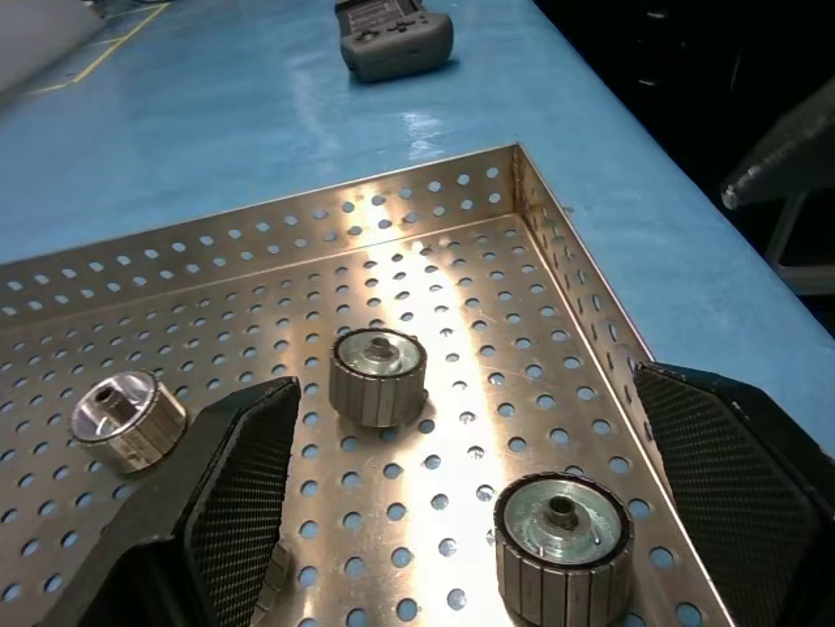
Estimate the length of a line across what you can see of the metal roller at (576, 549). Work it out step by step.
Actual span ≈ 3.3 cm
Edge pixels: (496, 549), (630, 549)
Span in the image = 630 - 496 = 134 px
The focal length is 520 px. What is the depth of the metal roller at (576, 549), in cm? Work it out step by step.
Depth = focal length · actual span / span in the image = 520 · 3.3 / 134 = 12.8 cm
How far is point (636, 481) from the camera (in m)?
0.16
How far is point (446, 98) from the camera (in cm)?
36.5
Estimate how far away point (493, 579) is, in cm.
14.8
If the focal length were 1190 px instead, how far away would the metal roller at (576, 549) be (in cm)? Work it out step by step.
Depth = focal length · actual span / span in the image = 1190 · 3.3 / 134 = 29.3 cm
